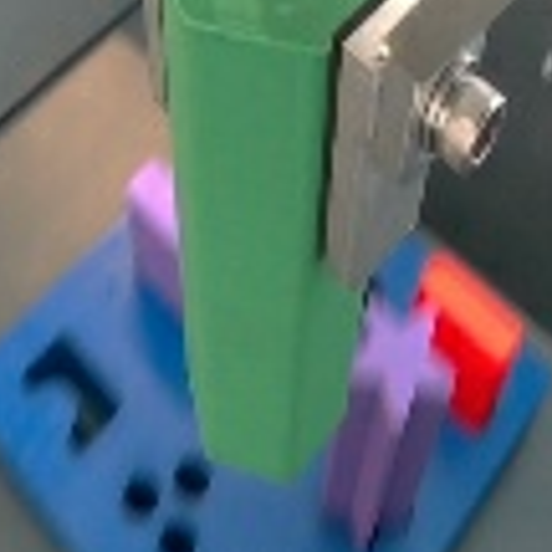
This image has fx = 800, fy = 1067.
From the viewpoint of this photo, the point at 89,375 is 0.435 m away.
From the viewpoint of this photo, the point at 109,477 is 0.397 m away.
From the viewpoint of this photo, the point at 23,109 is 0.569 m away.
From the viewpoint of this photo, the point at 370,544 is 0.387 m away.
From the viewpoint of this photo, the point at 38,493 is 0.391 m away.
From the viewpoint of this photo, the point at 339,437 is 0.350 m away.
